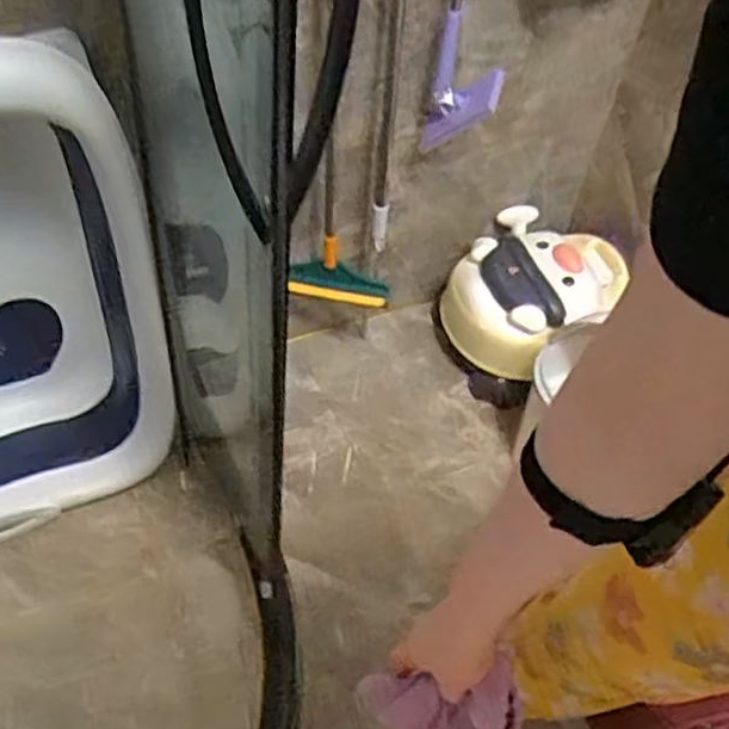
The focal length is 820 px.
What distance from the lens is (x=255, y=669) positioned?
4.050 feet

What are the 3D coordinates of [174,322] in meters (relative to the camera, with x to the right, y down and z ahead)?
(-0.347, -0.075, 1.471)

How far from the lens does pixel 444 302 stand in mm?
1630

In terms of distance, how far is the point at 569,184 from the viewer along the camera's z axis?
1.65m

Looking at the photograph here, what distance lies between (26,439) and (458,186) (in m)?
0.91

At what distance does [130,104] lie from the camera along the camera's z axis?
103.4 centimetres

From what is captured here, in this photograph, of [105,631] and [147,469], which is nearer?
[105,631]

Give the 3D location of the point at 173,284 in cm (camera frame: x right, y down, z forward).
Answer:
(-33.5, -13.8, 141.5)

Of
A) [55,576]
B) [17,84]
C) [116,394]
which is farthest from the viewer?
[116,394]

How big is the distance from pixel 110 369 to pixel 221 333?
0.714ft

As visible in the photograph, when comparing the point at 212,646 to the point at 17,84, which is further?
the point at 212,646

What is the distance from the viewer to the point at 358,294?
4.791 ft

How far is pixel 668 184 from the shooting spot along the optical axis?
0.37 m

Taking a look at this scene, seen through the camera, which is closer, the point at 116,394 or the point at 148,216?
the point at 148,216

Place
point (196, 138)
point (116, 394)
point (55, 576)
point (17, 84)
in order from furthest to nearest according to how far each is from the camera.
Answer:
point (116, 394) > point (55, 576) > point (196, 138) > point (17, 84)

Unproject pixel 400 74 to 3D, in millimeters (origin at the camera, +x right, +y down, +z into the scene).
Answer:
(51, -438, 1274)

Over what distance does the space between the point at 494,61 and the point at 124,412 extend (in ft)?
2.89

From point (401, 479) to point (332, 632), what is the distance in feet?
1.05

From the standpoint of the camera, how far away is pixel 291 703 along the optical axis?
1216 mm

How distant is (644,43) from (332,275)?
0.65 m

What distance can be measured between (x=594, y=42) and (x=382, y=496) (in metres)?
0.84

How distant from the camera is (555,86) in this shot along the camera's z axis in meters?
1.46

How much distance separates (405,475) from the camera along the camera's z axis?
149.5cm
